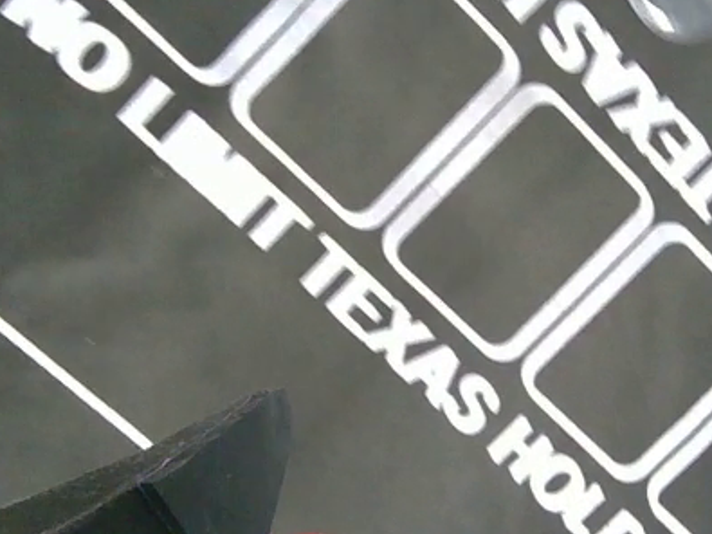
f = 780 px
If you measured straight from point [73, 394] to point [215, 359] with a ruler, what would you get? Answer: 2.3in
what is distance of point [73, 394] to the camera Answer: Roughly 13.5in.
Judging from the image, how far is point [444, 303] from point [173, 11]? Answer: The distance is about 5.9in.
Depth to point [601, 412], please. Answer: Looks like 12.6in.
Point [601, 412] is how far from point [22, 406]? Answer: Roughly 9.3in.
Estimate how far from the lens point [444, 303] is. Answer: It's roughly 12.6in from the lens.
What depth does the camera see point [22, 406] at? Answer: Somewhere near 13.6in.
